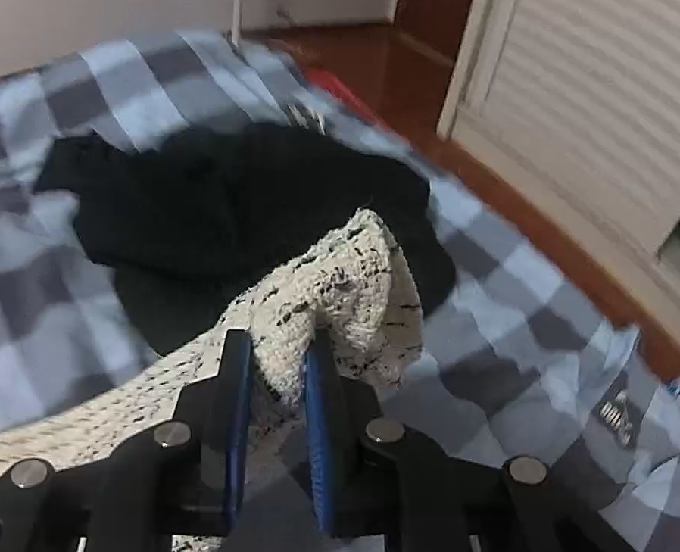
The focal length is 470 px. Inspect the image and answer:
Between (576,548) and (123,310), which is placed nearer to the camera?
(576,548)

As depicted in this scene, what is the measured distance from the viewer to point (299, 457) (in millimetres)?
324

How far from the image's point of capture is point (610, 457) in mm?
399

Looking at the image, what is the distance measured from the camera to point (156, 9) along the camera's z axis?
1.563m

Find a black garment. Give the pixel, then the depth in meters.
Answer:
(244, 203), 0.486 meters

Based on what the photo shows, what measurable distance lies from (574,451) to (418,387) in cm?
17.2

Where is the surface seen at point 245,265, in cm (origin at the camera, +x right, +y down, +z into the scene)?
(-8.7, -0.9, 42.9)

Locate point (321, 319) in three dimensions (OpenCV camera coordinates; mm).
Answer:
(-5, 12, 128)

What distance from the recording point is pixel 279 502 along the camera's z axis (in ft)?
0.988

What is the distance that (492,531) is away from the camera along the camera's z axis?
7.2cm

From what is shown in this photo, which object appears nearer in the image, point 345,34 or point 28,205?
point 28,205

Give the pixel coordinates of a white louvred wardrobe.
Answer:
(616, 52)

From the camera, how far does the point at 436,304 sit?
1.636 ft

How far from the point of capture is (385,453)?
0.259 ft

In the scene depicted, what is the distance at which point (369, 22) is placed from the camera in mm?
2473

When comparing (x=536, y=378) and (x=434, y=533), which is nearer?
(x=434, y=533)

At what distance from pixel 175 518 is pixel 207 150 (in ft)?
1.646

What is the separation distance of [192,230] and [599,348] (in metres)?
0.517

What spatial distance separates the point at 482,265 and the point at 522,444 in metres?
0.274
